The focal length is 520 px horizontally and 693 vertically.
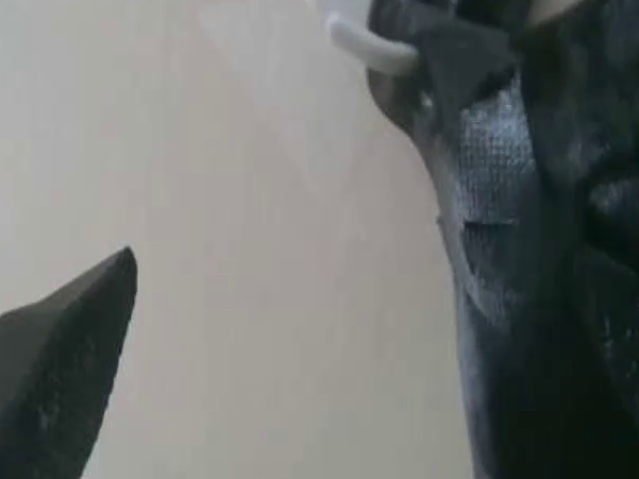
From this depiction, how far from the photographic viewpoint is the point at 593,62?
11.9cm

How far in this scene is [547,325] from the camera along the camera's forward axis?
123 mm

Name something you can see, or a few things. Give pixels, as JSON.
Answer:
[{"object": "small white wall hook", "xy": [369, 44]}]

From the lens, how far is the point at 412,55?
135 millimetres

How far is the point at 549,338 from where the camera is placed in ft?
0.406
